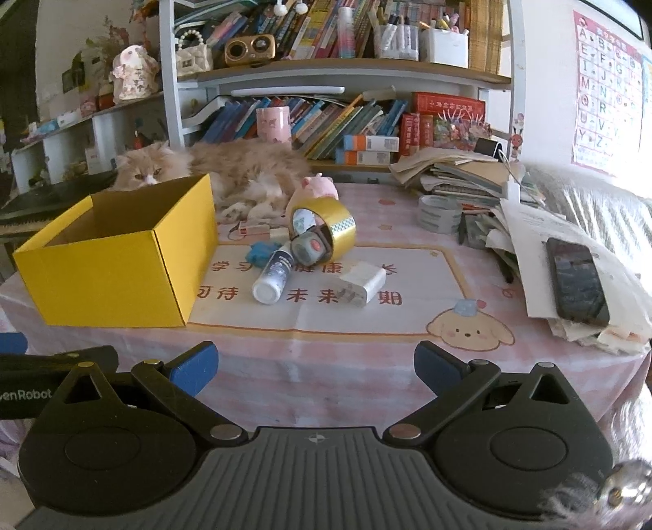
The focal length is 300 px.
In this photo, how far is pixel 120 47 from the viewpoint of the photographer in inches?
28.18

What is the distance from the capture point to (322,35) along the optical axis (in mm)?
637

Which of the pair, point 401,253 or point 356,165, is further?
point 356,165

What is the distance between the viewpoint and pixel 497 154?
62.1 cm

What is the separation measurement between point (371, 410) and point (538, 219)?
41.6 cm

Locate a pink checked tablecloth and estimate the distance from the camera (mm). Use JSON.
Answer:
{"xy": [367, 367], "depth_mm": 266}

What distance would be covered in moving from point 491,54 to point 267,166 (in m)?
0.681

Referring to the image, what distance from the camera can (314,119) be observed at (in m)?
0.774

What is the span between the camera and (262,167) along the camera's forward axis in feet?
1.979

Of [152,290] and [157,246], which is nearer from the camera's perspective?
[157,246]

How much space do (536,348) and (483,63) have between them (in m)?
0.741

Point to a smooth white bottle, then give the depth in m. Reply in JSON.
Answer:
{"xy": [273, 277], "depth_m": 0.339}

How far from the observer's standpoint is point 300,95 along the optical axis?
2.439 ft

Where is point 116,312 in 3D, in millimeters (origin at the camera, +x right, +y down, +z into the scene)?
(-229, 47, 296)

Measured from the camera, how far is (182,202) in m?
0.324

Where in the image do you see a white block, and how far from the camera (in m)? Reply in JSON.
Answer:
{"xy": [363, 283], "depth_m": 0.331}

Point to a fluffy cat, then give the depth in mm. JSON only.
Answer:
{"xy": [245, 171], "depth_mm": 598}

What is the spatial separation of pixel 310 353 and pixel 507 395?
22.4 cm

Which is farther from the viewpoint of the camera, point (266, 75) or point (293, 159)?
point (266, 75)

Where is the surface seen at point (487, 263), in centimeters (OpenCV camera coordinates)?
(26.2, -1.2, 41.1)

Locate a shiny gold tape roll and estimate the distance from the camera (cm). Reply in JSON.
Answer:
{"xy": [326, 228], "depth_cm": 38.7}

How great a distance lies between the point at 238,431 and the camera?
5.6 cm
